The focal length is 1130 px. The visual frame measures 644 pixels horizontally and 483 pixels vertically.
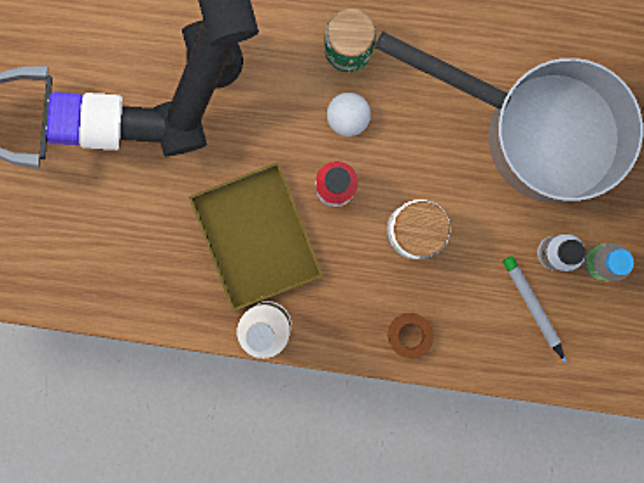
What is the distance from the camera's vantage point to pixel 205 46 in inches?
47.81

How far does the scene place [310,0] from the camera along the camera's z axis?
4.742 ft

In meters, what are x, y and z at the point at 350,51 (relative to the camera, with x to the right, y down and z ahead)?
(0.034, -0.225, 1.333)

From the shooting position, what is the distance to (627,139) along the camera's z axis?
1.40 metres

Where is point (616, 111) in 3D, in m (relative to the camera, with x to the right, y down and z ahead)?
(0.367, -0.163, 1.423)

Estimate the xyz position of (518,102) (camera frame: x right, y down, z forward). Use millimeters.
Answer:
(249, -177, 1442)

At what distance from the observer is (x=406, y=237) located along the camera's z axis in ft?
4.36

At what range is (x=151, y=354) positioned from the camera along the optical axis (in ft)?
6.99

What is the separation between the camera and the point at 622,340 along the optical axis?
1.44m

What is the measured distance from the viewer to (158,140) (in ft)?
4.41

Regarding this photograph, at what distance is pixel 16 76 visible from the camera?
1329 mm

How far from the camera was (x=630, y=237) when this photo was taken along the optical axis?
4.740 ft
